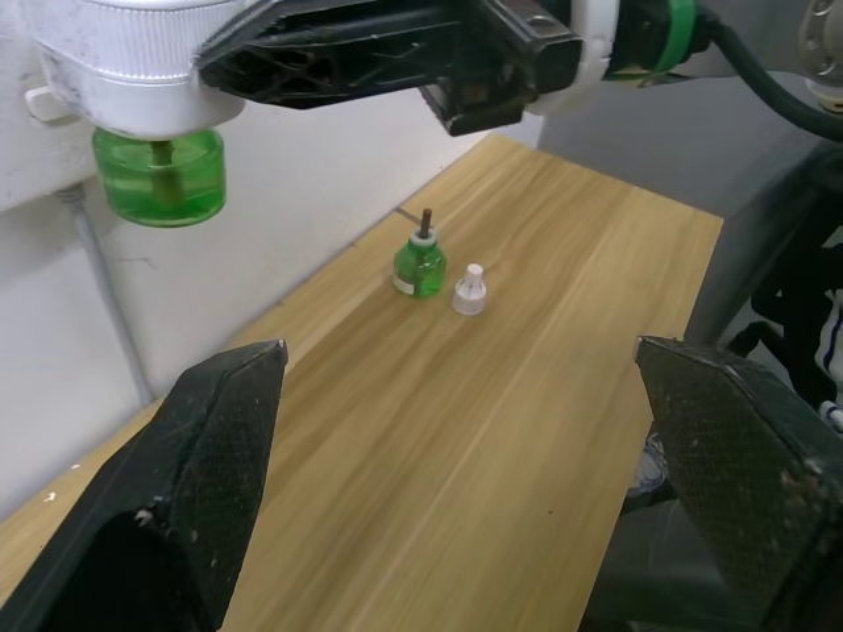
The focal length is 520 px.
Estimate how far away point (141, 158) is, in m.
0.168
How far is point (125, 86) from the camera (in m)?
0.132
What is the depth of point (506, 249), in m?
0.502
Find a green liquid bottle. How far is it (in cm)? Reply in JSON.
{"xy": [157, 171], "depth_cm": 17.3}
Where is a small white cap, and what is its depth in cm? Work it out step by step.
Position in the image: (470, 290)
Edges: (465, 313), (477, 264)
Span in pixels = √((477 − 465)² + (313 − 264)²) = 50 px
Actual span ≈ 4.2 cm
Depth = focal length × actual span ÷ span in pixels = 520 × 4.2 ÷ 50 = 43.7 cm
